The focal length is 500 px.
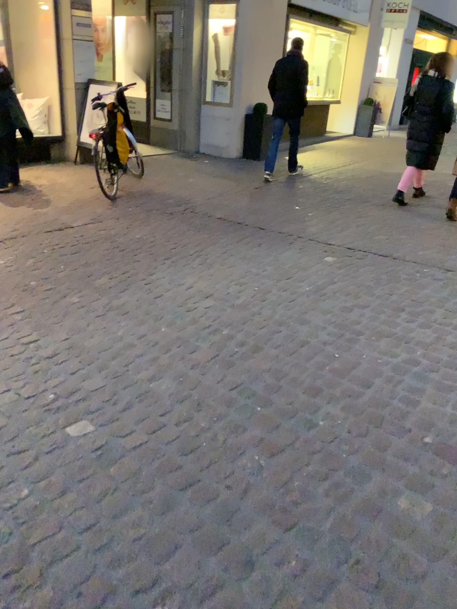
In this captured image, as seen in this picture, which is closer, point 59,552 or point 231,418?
point 59,552

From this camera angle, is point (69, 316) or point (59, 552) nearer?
point (59, 552)

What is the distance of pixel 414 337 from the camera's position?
269 centimetres

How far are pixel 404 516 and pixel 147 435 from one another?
3.10ft

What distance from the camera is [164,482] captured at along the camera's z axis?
5.57 ft

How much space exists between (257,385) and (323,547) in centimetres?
88

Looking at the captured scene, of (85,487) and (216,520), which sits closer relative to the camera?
(216,520)

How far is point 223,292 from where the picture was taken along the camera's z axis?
3289 mm

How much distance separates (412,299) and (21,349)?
231 cm

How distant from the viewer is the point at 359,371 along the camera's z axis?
2.39m

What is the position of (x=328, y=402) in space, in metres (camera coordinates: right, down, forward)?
(0.43, 0.45, 2.15)

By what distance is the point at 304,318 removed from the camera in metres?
2.93

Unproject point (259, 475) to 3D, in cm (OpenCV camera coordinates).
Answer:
(11, 61, 173)

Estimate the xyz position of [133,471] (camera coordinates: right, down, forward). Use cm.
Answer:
(-33, 60, 175)

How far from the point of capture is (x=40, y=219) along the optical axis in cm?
495

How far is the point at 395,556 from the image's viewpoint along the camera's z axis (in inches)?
56.7

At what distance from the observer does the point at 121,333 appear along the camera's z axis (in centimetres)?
275

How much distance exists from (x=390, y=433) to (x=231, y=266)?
2.04 meters

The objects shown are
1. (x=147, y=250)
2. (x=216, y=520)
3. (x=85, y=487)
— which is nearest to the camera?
(x=216, y=520)

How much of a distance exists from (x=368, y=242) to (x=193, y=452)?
119 inches

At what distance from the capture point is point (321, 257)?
3969mm

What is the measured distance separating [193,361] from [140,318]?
60 cm

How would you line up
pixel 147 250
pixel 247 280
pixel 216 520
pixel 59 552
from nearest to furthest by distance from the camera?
pixel 59 552 < pixel 216 520 < pixel 247 280 < pixel 147 250
